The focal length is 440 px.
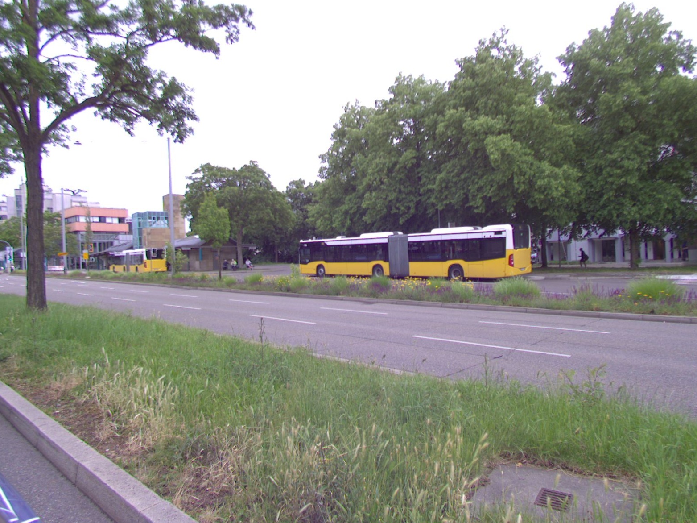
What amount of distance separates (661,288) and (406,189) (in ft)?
69.7

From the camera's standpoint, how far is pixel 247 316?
1305cm

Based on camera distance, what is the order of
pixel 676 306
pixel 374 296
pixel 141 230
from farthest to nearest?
pixel 141 230 > pixel 374 296 > pixel 676 306

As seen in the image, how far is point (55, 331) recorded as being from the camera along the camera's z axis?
822cm

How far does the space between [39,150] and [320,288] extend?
40.9 ft

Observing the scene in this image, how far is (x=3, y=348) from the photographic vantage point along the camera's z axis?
7124 millimetres

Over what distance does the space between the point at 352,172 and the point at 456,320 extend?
2932 cm

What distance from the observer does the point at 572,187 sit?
24.3m

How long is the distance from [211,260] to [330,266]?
28879 millimetres

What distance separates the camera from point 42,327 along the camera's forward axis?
799 centimetres

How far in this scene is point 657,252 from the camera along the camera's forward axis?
5088 centimetres

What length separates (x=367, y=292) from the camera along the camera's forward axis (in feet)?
61.9

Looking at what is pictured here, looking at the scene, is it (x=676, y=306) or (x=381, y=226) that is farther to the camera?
(x=381, y=226)

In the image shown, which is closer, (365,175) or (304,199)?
(365,175)

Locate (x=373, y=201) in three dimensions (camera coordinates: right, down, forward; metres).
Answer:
(1.75, -4.11, 31.33)

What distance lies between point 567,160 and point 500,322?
1912 centimetres

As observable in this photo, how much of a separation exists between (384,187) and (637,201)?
15561 millimetres

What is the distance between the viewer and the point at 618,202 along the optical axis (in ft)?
83.5

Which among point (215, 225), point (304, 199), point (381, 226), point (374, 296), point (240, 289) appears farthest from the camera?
point (304, 199)

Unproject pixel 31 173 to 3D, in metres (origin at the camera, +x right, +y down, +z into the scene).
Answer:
(-8.09, -2.17, 11.34)

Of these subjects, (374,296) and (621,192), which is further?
(621,192)

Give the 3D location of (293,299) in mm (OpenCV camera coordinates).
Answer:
(-2596, 1715, 20934)

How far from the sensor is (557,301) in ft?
43.9
